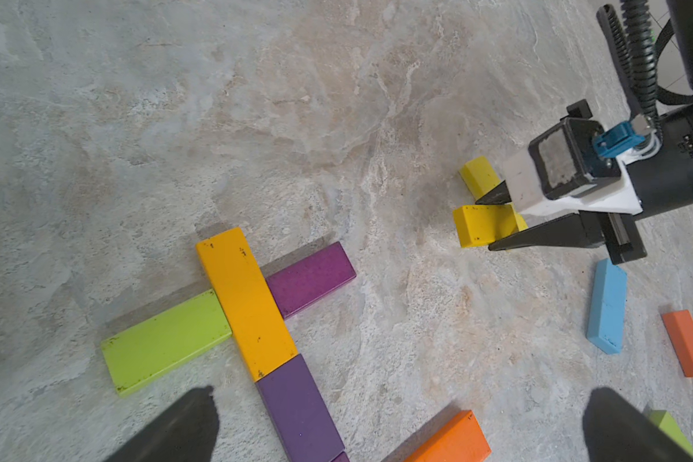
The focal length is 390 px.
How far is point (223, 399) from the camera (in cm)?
22.9
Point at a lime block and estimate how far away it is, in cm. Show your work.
Location: (165, 340)
Endpoints: (153, 316), (177, 366)
Size in the image = sqrt((177 - 153)**2 + (366 - 316)**2) = 55 px
Real size ~ 3.0 cm
Depth = focal length * real size / size in the image = 390 * 3.0 / 55 = 21.3 cm
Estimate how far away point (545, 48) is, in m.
0.549
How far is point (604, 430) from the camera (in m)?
0.084
